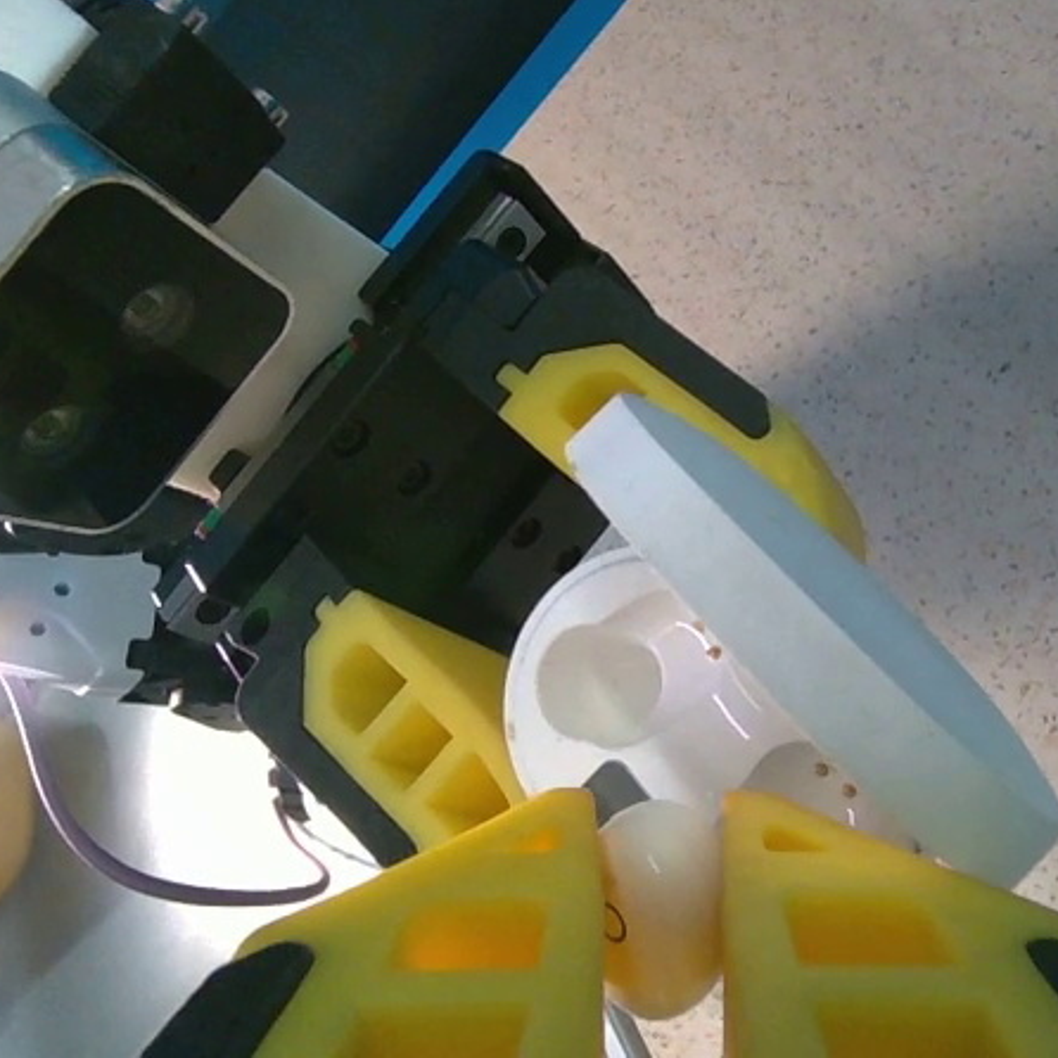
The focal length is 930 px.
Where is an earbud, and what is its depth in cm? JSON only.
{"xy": [660, 845], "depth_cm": 8.5}
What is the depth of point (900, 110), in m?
0.46
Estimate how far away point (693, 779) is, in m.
0.11
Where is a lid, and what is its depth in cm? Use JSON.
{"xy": [824, 636], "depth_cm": 7.3}
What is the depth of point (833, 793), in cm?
10.1
